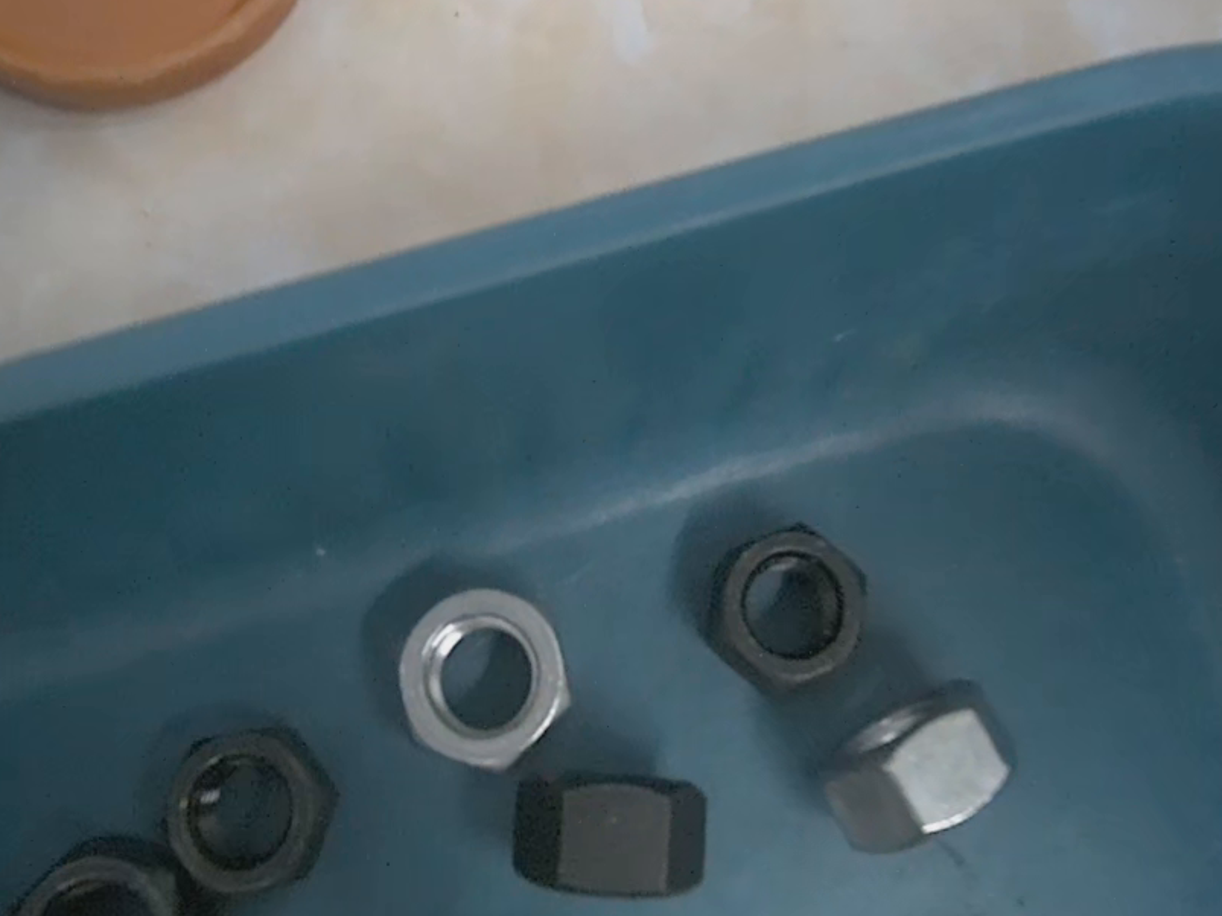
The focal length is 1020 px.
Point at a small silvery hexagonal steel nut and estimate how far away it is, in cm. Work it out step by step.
Pixel: (918, 770)
Endpoints: (833, 812), (994, 734)
Apparent size = sqrt((994 - 833)**2 + (812 - 734)**2) = 179 px
Actual size ~ 2.3 cm
Depth = focal length * actual size / apparent size = 1020 * 2.3 / 179 = 13.1 cm
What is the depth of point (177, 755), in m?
0.15
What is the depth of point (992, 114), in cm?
9.7
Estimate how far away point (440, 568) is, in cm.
15.2
